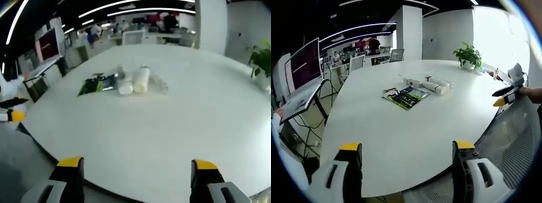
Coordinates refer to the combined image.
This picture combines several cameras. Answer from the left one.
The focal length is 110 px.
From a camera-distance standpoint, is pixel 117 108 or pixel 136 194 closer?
pixel 136 194

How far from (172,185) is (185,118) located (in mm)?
155

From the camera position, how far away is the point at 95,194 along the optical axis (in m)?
0.12

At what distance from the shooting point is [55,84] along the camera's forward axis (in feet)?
1.70

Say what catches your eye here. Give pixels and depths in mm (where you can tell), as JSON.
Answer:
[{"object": "clear bottle", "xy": [159, 84]}, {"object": "potted plant", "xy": [267, 60]}, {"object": "table", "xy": [177, 135], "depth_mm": 203}]

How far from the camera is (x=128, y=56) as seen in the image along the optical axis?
667 mm

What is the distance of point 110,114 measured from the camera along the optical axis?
0.27m

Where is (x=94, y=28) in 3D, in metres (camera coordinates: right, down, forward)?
(-1.362, -2.524, 2.809)

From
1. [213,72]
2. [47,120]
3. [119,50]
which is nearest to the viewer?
[47,120]

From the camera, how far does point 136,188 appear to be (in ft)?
0.43

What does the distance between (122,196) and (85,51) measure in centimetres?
379.1

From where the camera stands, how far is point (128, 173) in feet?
0.51

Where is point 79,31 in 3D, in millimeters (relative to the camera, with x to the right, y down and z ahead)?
(-2440, -3216, 3591)

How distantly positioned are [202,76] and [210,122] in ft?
0.86

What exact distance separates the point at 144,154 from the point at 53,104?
40.2cm

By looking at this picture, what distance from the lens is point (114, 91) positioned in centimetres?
35.4

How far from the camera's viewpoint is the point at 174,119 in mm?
238

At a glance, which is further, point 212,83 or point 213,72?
point 213,72
